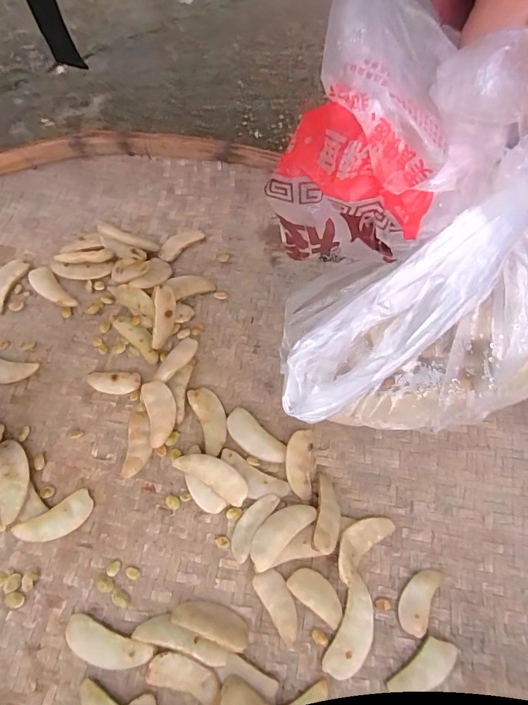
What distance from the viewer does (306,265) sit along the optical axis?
50.7 centimetres

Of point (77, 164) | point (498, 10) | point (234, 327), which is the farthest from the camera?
point (77, 164)

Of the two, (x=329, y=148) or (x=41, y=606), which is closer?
(x=329, y=148)

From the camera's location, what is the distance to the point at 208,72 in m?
0.676

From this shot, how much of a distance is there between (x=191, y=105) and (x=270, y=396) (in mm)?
459

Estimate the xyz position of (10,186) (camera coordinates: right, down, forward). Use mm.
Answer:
(-309, -202, 544)

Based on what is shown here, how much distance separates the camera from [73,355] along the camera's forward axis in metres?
0.459

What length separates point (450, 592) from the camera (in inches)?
14.80

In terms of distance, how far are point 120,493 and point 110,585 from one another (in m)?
0.073

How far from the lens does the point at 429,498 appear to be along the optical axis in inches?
15.94

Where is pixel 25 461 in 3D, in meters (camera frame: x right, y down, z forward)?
(-0.216, 0.098, 0.403)

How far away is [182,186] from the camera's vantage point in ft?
1.819

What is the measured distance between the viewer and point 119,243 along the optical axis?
0.506 m

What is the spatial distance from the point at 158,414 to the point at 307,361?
27.4 centimetres

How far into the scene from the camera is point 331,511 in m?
0.385

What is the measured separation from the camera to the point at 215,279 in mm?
500

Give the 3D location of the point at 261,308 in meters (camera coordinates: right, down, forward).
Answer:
(-0.003, -0.048, 0.485)

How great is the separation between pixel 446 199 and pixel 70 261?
16.87 inches

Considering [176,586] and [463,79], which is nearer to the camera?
[463,79]

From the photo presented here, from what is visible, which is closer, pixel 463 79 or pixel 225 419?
pixel 463 79

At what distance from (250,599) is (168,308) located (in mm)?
277

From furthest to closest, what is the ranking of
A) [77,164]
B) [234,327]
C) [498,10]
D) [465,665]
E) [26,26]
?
[26,26], [77,164], [234,327], [465,665], [498,10]

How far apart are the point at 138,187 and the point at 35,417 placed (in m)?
0.303
